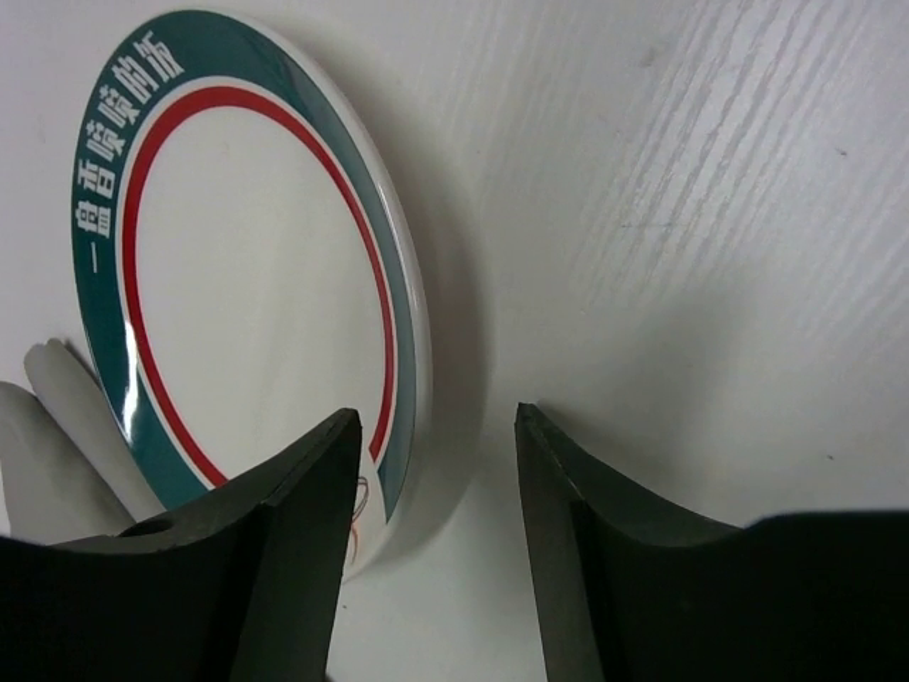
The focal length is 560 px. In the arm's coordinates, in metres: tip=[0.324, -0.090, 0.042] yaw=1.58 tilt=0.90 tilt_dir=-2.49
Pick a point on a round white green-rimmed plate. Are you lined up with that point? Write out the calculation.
Round white green-rimmed plate: pixel (250, 290)
Going straight down, the gripper lands at: (437, 417)
Offset right in the image ≈ -0.102 m
Offset up in the image ≈ 0.028 m
Image right, in the arm's axes = (cos(yaw), sin(yaw)) = (cos(1.58), sin(1.58)) = (-0.009, 1.000)
Image up, in the arm's axes = (-sin(yaw), cos(yaw)) = (-1.000, -0.009)
Move = offset right * image right + offset up * image up = -0.102 * (-0.009, 1.000) + 0.028 * (-1.000, -0.009) = (-0.027, -0.102) m
Target = tip + move = (0.324, -0.090) + (-0.027, -0.102) = (0.297, -0.192) m
Length of the move = sqrt((-0.027)^2 + (-0.102)^2) = 0.106 m
Lined up (within 0.02 m)? 0.106 >= 0.02, so no
